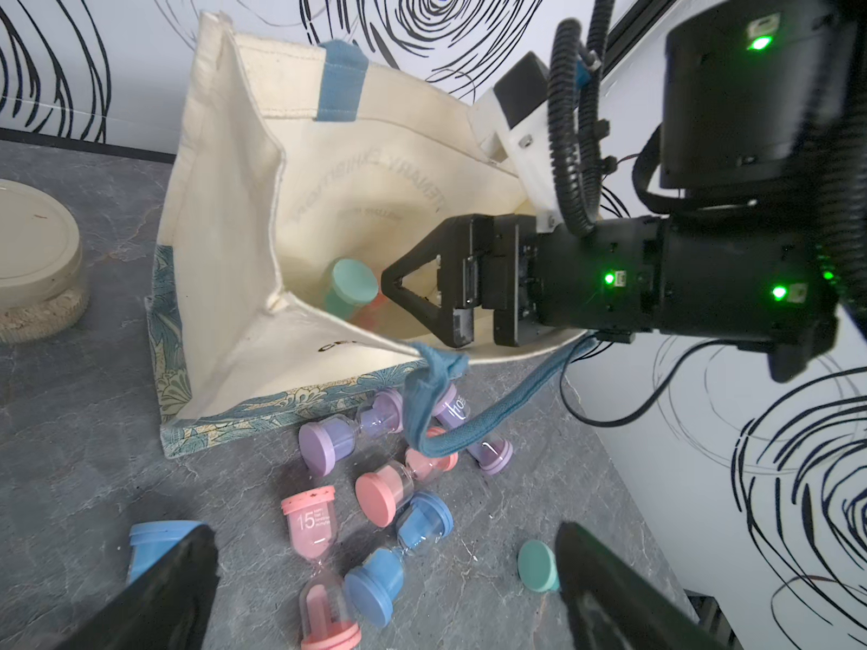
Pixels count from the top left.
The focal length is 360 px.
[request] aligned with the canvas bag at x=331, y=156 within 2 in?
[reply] no
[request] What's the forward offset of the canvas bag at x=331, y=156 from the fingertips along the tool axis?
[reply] about 8.6 in
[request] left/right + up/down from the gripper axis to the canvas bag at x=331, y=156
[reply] left by 1.5 in and up by 2.9 in
